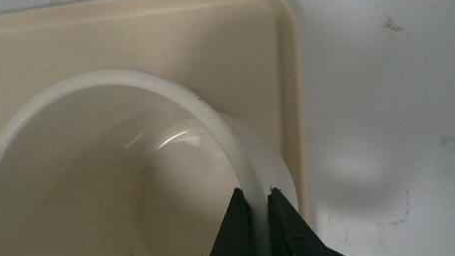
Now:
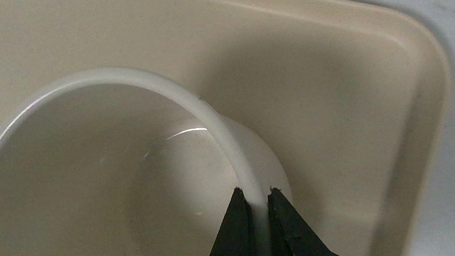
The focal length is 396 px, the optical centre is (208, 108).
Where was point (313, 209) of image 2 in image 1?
hidden
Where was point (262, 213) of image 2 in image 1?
on the gripper
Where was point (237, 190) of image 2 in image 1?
on the gripper
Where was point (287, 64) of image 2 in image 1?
[179, 49]
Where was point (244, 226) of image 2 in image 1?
on the gripper
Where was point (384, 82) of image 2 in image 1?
[254, 37]
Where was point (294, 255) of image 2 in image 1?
on the gripper
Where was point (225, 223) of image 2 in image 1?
on the gripper
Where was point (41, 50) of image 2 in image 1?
out of view
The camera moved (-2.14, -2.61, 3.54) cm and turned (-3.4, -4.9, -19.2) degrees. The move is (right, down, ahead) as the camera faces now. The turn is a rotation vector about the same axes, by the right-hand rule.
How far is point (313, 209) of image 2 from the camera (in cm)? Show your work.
In image 1: hidden, so can't triangulate
Depth by eye ≈ 17.0 cm
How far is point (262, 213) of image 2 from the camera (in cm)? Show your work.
In image 1: it moves with the camera, so can't triangulate
Depth by eye ≈ 8.7 cm
